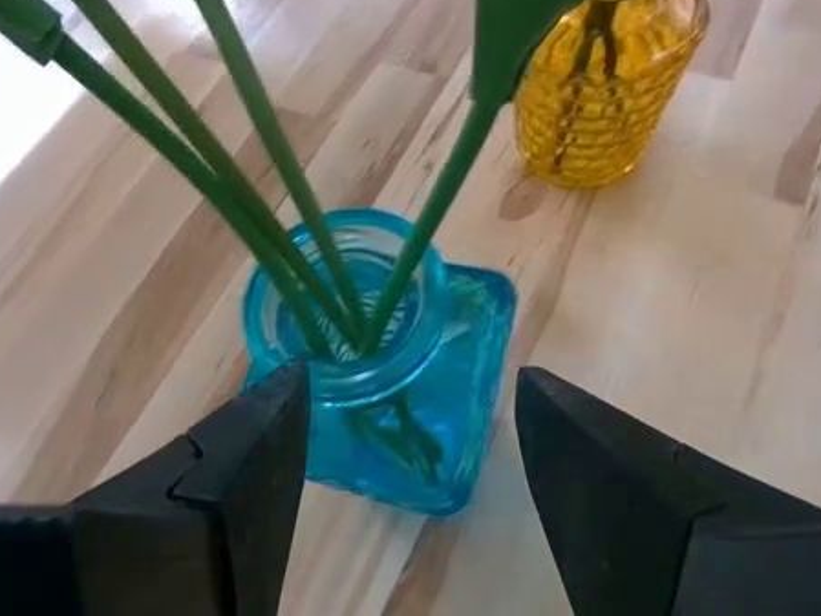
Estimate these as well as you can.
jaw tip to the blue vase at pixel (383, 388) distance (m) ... 0.013
